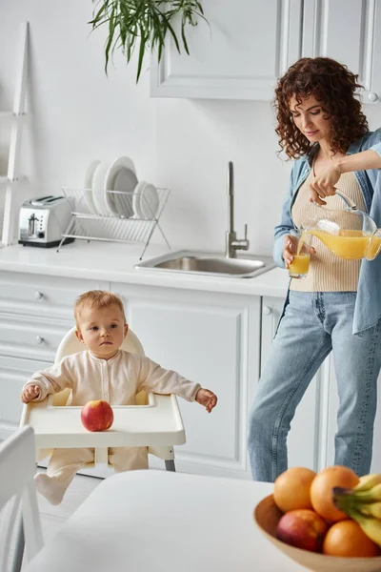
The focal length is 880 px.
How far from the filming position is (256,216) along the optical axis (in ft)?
11.7

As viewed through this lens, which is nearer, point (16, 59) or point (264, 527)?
point (264, 527)

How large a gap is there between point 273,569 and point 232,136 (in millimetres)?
2482

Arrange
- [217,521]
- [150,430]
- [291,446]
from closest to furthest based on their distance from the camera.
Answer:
[217,521] → [150,430] → [291,446]

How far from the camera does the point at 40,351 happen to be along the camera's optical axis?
3400 millimetres

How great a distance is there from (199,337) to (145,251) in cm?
57

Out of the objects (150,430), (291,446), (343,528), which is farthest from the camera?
(291,446)

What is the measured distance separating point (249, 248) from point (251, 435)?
1.23m

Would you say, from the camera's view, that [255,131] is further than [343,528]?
Yes

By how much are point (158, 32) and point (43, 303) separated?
1092mm

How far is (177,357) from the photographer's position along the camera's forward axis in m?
3.21

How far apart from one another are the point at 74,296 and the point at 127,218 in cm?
40

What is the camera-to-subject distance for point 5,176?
392 centimetres

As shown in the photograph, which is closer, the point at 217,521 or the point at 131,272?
the point at 217,521

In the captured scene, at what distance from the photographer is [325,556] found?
1.12 m

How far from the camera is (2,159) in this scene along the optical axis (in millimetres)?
4023

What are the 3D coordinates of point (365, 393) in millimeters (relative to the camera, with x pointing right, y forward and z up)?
(471, 2377, -289)

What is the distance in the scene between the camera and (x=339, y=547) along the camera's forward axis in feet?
3.71

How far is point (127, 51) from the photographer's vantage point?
3523mm

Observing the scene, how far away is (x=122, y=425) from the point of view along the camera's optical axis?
6.90ft

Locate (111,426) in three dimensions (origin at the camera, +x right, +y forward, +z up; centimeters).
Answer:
(-19, 209, -33)

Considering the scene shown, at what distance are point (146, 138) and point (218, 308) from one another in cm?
96

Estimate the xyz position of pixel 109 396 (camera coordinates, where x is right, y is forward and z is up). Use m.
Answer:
(-0.22, 2.37, -0.30)
